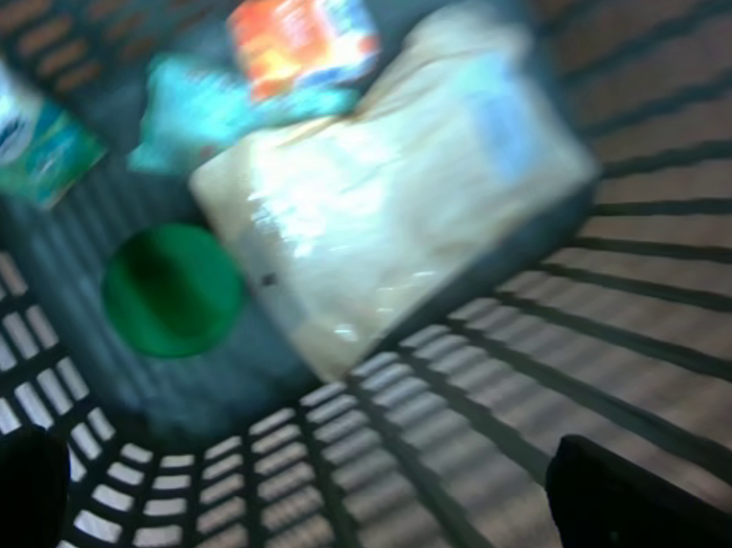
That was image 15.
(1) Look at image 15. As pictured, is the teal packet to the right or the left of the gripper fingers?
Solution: left
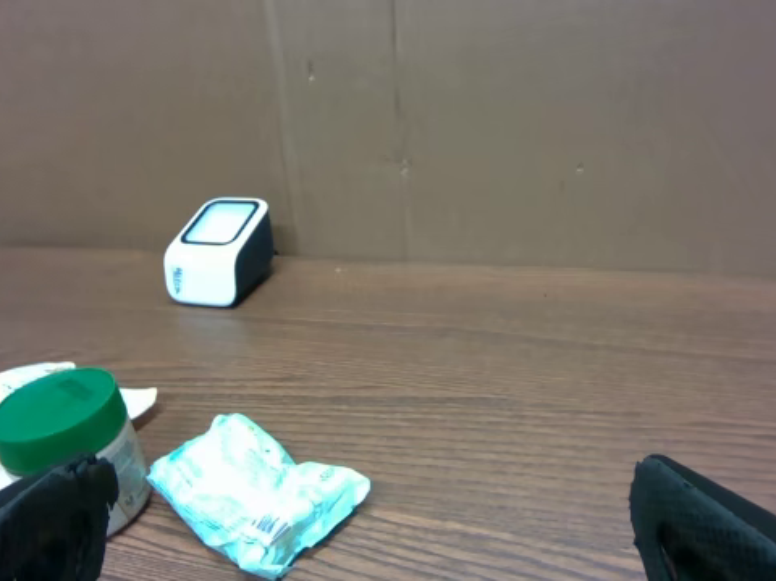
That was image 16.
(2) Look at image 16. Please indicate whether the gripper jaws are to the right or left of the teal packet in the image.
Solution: right
